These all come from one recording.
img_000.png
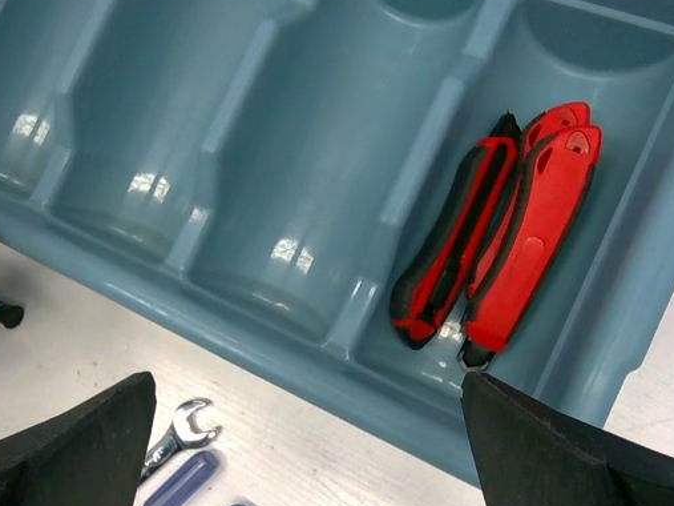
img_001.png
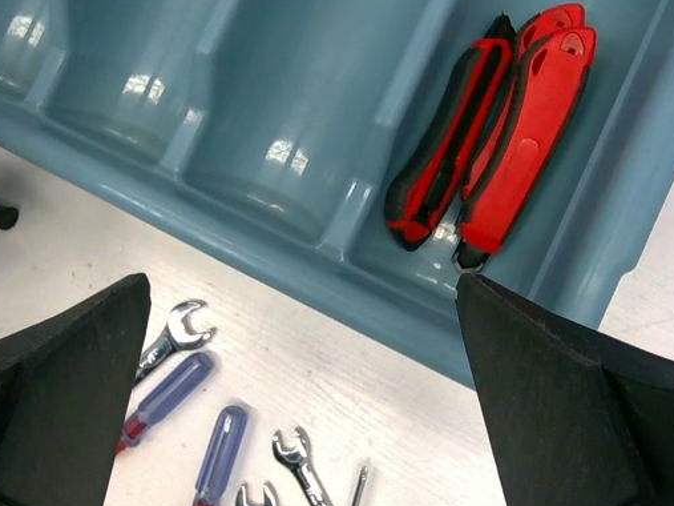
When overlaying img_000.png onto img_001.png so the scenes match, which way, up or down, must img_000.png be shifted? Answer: up
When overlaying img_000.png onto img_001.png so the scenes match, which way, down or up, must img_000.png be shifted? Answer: up
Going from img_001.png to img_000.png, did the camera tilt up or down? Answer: up
